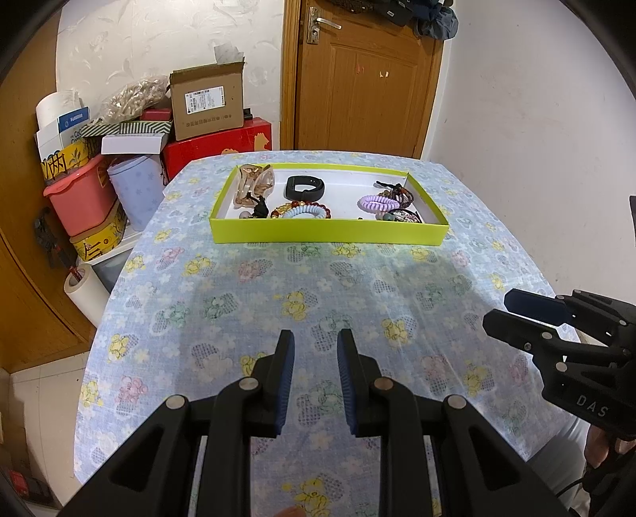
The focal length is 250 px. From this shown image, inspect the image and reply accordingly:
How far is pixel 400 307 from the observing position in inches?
8.38

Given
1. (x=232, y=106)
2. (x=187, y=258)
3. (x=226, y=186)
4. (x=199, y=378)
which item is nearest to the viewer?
(x=199, y=378)

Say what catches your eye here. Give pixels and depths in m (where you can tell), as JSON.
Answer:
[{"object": "lime-green tray", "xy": [330, 235], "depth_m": 0.261}, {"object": "flowered tablecloth", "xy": [302, 286], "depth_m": 0.223}, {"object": "pink plastic tub", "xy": [82, 195]}, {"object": "purple spiral hair tie", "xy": [378, 204]}, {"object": "black wristband", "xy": [304, 188]}, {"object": "bead bracelet", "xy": [302, 210]}]

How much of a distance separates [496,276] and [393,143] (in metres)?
1.21

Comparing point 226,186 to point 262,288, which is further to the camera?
point 226,186

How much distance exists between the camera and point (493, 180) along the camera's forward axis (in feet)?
3.21

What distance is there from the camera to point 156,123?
51.7cm

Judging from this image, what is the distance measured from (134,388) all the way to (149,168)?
704 millimetres

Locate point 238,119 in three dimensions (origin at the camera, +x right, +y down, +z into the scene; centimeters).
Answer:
(-26.1, -52.9, 69.5)

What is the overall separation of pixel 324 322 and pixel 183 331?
121 millimetres

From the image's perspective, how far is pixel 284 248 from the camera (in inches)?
10.17

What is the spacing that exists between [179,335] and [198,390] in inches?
2.09

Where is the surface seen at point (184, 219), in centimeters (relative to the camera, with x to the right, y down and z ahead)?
(-17.5, -7.3, 29.1)

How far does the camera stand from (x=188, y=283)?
0.22 metres

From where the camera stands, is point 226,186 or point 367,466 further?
point 226,186

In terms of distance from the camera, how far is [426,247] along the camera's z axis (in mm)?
278

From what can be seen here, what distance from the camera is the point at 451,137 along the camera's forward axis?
1.13 m

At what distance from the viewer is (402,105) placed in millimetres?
1026
